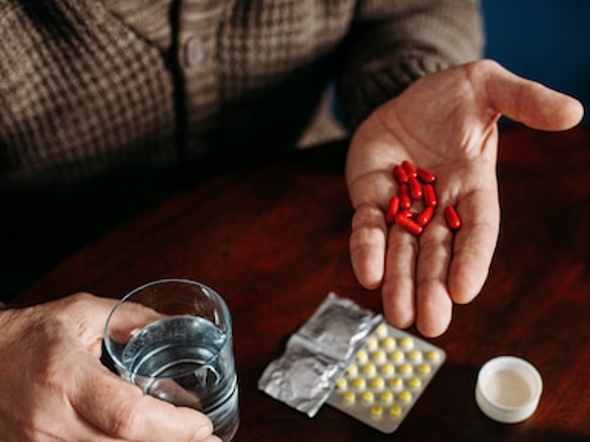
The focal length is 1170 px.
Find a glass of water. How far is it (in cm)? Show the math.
Pixel: (178, 349)
Opposite edges: (131, 292), (237, 428)
Apparent size = sqrt((237 - 131)^2 + (428 - 292)^2) = 172 px
Physical size ≈ 9.6 cm
Depth = focal length * physical size / apparent size = 1170 * 9.6 / 172 = 65.3 cm
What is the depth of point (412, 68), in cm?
82.2
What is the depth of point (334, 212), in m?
0.776
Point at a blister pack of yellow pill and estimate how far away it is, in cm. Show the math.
Pixel: (386, 378)
Opposite edges: (346, 413), (426, 341)
Apparent size = sqrt((426 - 346)^2 + (413 - 341)^2) = 108 px
Physical size ≈ 6.3 cm
Depth = focal length * physical size / apparent size = 1170 * 6.3 / 108 = 68.2 cm
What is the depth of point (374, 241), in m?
0.688
